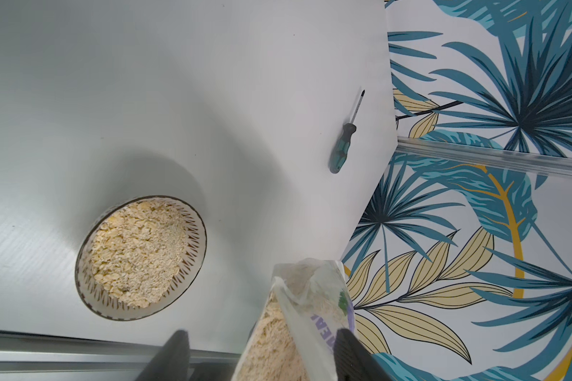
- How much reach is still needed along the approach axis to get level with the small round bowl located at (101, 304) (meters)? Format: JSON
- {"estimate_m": 0.086}
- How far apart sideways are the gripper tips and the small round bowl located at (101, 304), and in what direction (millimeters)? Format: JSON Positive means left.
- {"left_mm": 136}
